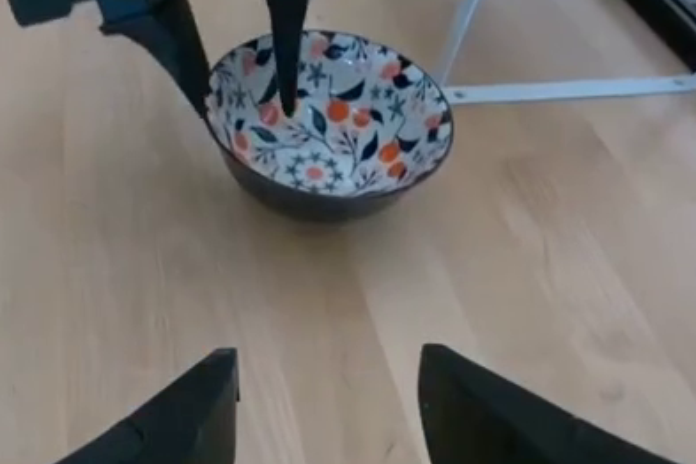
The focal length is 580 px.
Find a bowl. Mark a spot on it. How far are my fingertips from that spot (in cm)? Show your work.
Where the fingertips would meet: at (324, 366), depth ≈ 10.9 cm
Bowl: at (326, 162), depth ≈ 32.1 cm
Forward = object depth - fingertip depth = 32.1 - 10.9 = 21.2 cm
Right of the fingertips ≈ 2.2 cm
Down from the fingertips ≈ -7.8 cm
Straight-line distance = √(forward² + right² + down²) = √(21.2² + 2.2² + (-7.8)²) = 22.7 cm
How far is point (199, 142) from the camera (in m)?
0.33
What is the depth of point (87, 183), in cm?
30.6
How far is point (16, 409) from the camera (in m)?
0.23
